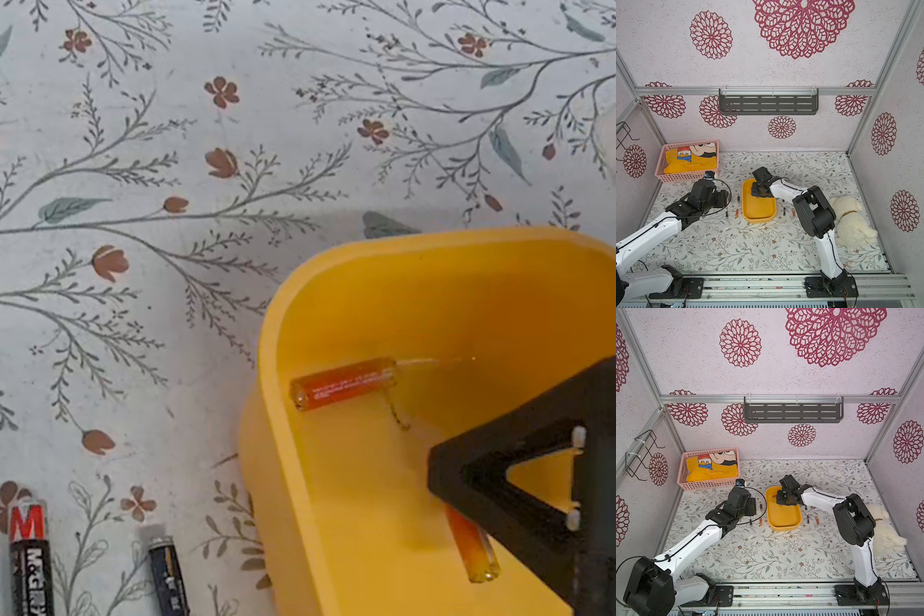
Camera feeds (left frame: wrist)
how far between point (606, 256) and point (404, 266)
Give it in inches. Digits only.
2.7
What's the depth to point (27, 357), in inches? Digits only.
11.3
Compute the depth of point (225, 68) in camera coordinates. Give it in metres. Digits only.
0.389
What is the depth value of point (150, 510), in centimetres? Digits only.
27.8
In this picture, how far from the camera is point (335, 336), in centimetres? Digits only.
30.4
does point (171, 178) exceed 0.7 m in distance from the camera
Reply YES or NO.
NO
